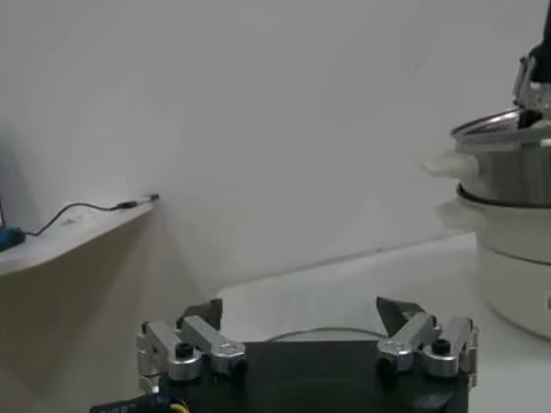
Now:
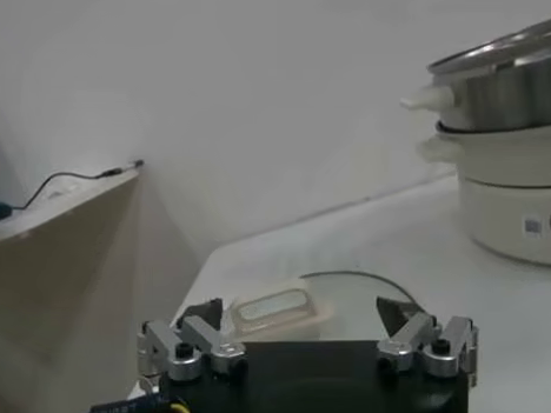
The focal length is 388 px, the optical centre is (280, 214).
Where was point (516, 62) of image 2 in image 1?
[542, 143]
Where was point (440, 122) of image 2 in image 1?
[461, 187]
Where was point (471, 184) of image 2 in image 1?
[491, 253]
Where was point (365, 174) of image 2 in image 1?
[379, 225]
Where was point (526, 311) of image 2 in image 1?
[549, 395]
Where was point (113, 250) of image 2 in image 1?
[119, 280]
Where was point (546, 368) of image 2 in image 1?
out of view
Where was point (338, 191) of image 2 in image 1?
[350, 239]
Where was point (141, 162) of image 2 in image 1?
[157, 196]
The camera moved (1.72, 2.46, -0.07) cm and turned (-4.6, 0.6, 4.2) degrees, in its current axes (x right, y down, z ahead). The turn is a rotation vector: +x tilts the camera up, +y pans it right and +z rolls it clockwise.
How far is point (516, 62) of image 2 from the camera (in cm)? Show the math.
Match in image 1: (542, 143)
Lens distortion: small
Without the rotation = (542, 143) rotated by (4.6, -0.6, -4.2) degrees = (534, 92)
Disparity in y = 92 - 62 = 30 px
Pixels from centre = 92 - 214 = -122 px
Depth = (focal length × move down - pixels from centre × move ahead) / disparity = (388 × 2.46 - (-122) × (-0.07)) / 30 = (954.48 - 8.54) / 30 = 945.94 / 30 = 31.5 cm
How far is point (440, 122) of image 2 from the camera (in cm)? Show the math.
Match in image 1: (461, 187)
Lens distortion: small
Without the rotation = (461, 187) rotated by (4.6, -0.6, -4.2) degrees = (454, 143)
Disparity in y = 143 - 122 = 21 px
Pixels from centre = 143 - 214 = -71 px
Depth = (focal length × move down - pixels from centre × move ahead) / disparity = (388 × 2.46 - (-71) × (-0.07)) / 21 = (954.48 - 4.97) / 21 = 949.51 / 21 = 45.2 cm
